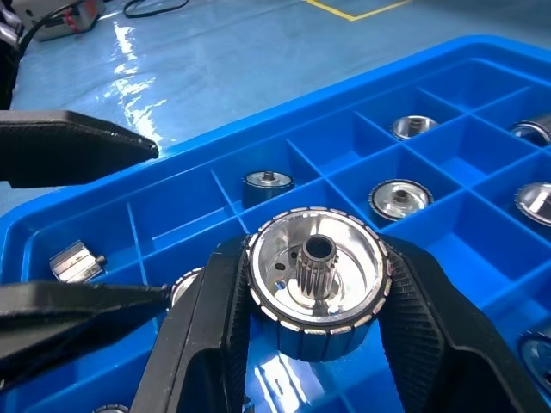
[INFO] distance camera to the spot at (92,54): 0.609 m
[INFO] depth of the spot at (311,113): 0.241 m
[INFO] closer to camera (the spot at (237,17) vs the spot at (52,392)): the spot at (52,392)
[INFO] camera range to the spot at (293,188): 0.226 m
